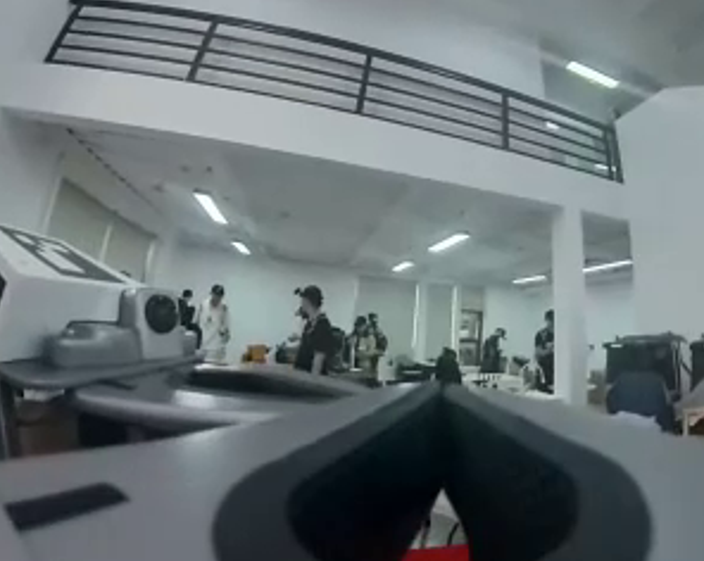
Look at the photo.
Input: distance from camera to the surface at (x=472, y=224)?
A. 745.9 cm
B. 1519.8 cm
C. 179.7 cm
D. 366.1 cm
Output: D.
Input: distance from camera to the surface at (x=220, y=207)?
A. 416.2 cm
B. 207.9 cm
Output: A.
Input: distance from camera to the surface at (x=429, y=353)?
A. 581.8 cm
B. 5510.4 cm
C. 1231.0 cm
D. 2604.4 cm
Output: A.
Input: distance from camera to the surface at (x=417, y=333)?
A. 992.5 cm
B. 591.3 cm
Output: B.
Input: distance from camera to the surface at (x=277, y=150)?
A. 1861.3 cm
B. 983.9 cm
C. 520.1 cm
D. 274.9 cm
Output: D.
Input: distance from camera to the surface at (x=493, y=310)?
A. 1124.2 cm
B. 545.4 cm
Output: B.
